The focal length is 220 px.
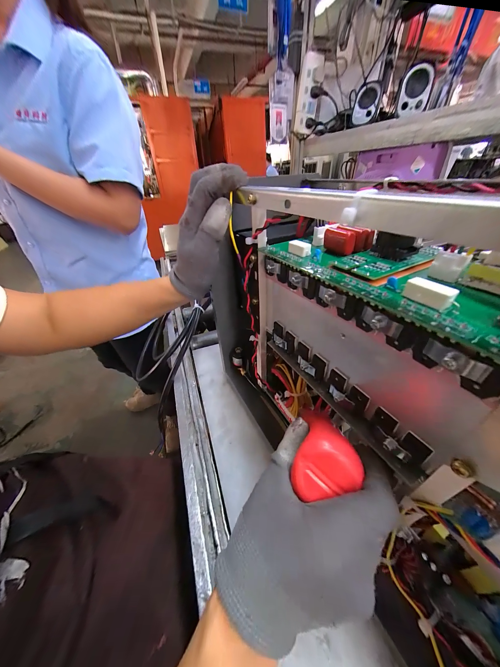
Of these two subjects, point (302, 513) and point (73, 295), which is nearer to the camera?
point (302, 513)

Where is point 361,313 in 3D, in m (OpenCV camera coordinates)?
(0.075, -0.014, 0.146)

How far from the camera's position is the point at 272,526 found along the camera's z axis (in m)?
0.135

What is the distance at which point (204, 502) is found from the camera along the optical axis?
0.872 feet

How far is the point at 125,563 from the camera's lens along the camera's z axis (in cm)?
31.9

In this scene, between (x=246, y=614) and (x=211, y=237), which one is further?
(x=211, y=237)

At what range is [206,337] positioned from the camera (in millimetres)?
537

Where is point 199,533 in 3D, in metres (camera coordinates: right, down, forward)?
(-0.055, 0.216, 0.234)

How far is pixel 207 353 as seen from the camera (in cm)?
47.0

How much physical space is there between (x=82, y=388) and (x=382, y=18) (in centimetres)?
232.3

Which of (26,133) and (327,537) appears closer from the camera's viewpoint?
(327,537)

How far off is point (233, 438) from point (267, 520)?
182 millimetres

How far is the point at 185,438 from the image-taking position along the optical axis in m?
0.322

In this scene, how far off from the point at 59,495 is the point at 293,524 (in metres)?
0.367

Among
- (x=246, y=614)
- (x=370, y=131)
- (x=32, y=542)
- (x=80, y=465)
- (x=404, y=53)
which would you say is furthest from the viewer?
(x=404, y=53)

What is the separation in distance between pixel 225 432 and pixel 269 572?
8.16 inches

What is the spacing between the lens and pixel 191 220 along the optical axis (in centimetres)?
22.9

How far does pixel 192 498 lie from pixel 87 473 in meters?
0.224

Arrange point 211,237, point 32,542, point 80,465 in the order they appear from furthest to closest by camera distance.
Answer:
point 80,465 > point 32,542 > point 211,237

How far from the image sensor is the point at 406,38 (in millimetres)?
941

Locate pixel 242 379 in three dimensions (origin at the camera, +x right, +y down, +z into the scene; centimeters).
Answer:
(-1.3, 8.2, 38.7)

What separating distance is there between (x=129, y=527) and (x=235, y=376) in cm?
29.1

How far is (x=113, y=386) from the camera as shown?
1.475 meters
